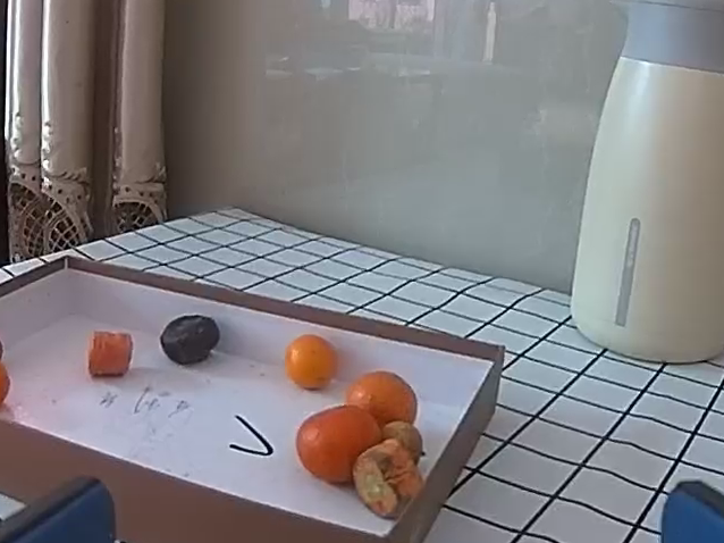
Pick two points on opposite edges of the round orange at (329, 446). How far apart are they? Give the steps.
Physical size: about 4.1 cm
Edge pixels: (311, 472), (358, 407)
Apparent size = sqrt((358 - 311)^2 + (472 - 407)^2) = 80 px
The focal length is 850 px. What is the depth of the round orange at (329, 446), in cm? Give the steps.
Distance from the camera = focal length * physical size / apparent size = 850 * 4.1 / 80 = 43.6 cm
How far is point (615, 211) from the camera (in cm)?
60.2
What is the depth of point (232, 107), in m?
0.934
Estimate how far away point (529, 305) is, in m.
0.711
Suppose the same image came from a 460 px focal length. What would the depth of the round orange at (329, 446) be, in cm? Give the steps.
Distance from the camera = focal length * physical size / apparent size = 460 * 4.1 / 80 = 23.6 cm
